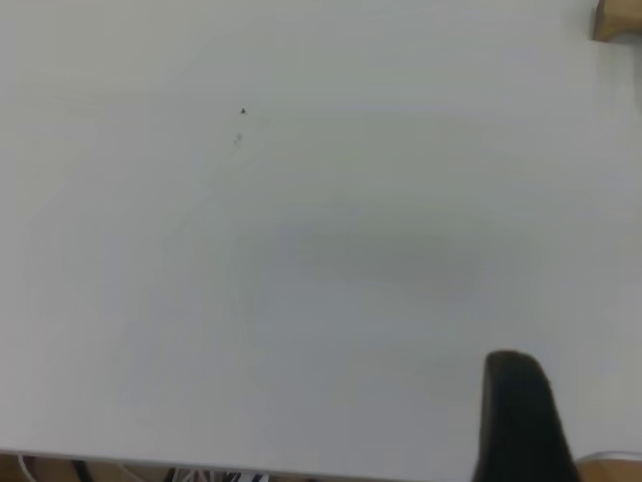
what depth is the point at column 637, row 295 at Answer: ~20 in
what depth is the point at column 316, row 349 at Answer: ~20 in
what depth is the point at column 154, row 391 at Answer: ~20 in
